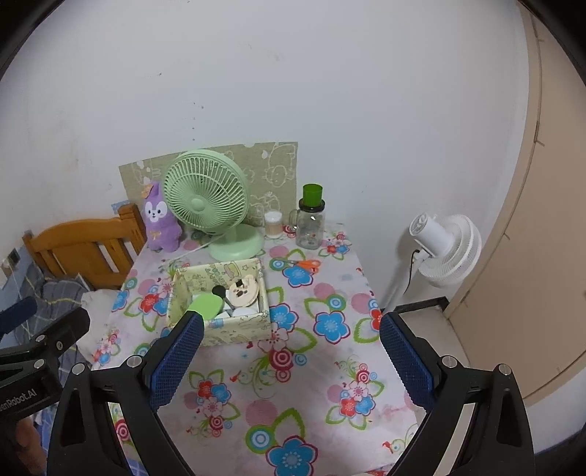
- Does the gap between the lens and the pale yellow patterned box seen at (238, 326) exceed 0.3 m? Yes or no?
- yes
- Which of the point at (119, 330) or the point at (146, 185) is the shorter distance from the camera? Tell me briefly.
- The point at (119, 330), it seems.
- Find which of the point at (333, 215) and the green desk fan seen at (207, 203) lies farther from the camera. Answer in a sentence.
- It would be the point at (333, 215).
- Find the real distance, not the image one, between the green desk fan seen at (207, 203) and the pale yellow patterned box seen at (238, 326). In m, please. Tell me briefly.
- About 0.263 m, straight-line.
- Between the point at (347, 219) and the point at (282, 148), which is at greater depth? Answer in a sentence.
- The point at (347, 219) is the farther one.
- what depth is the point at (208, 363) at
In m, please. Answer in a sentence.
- It's roughly 0.395 m from the lens.
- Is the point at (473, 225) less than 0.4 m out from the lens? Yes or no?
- no
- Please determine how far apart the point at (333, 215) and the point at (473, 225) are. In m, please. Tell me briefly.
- Around 0.523 m, point to point.
